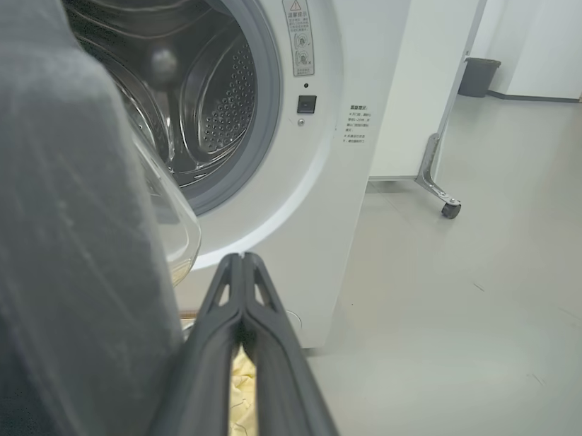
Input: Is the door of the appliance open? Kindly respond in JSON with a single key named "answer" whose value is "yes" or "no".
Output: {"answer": "yes"}
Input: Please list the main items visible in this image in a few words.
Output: Washing machine, gripper, yellow cloth-like item, caster wheel, dark bin, floor
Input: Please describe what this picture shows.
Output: A gripper is positioned in front of a white front-loading washing machine with its door open, in a room with a plain grey floor.
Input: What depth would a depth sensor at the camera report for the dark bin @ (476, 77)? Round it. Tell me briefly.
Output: The camera is separated from the dark bin @ (476, 77) by 335 cm.
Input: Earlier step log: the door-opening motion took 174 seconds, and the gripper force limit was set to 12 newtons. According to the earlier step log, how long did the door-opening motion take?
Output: The door-opening motion took 174 seconds.
